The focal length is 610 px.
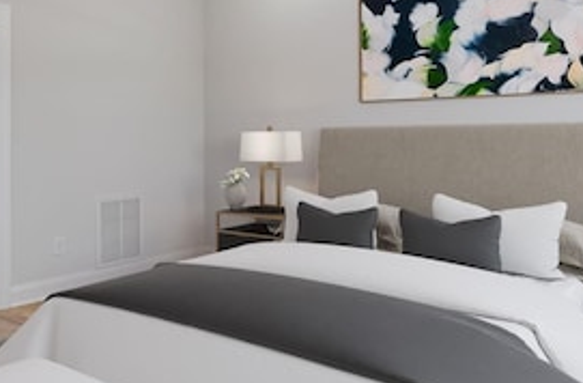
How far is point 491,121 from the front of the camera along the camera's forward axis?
3811 mm

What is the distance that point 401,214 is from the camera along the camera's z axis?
3.47 metres

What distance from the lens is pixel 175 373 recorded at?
2082mm

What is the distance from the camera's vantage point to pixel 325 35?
4.62 metres

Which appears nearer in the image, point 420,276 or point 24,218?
point 420,276

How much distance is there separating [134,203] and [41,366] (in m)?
3.19

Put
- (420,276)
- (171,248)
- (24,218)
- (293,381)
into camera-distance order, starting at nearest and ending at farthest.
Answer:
(293,381), (420,276), (24,218), (171,248)

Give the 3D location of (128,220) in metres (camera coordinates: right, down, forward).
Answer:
(-1.29, 0.21, 5.18)

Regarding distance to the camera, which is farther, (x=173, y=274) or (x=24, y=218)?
(x=24, y=218)

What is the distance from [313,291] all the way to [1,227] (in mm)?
2982

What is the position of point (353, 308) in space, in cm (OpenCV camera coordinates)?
(21, 37, 205)

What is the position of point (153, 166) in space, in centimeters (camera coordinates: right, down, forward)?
(-113, -23, 532)

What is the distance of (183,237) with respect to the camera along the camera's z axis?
18.4 ft

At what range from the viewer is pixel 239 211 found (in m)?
4.79

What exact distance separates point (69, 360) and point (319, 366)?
1.09 meters

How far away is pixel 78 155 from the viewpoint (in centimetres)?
483

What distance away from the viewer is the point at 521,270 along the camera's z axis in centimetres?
300

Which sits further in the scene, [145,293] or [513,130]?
[513,130]

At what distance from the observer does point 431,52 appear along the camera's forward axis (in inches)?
158

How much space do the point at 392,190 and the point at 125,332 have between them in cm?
230

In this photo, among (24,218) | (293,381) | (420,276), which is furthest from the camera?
(24,218)

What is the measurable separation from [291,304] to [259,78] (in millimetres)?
3285

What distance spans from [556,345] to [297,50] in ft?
11.0
